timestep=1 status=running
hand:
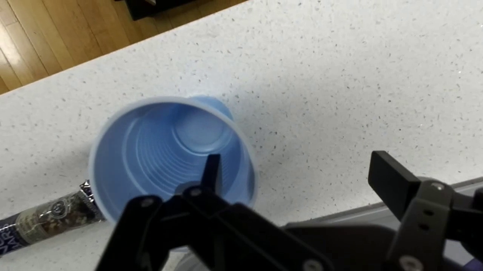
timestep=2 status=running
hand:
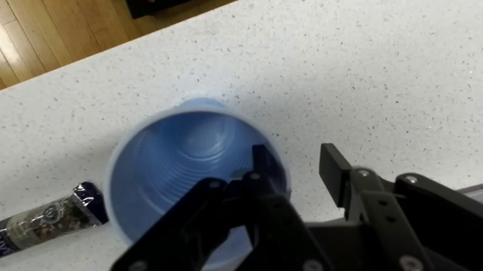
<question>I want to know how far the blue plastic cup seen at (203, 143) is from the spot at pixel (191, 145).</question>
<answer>1.0cm</answer>
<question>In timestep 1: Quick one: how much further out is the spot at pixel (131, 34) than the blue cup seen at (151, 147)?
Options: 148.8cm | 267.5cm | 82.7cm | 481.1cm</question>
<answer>82.7cm</answer>
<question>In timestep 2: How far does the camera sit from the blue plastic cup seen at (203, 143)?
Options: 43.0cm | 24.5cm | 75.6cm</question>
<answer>24.5cm</answer>
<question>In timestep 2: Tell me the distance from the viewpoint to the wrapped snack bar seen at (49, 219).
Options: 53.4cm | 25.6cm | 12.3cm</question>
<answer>25.6cm</answer>
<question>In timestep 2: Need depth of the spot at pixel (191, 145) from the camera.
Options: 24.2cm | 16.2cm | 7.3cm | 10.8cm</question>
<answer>24.2cm</answer>
